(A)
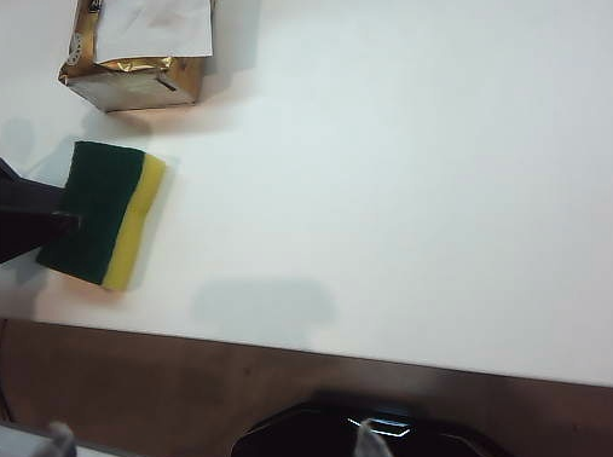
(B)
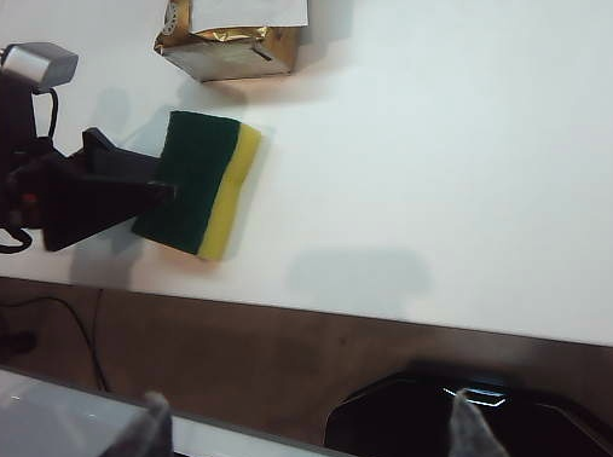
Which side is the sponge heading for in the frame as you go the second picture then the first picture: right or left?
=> left
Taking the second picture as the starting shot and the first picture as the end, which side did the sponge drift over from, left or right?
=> right
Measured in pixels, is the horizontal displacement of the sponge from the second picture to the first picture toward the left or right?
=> left
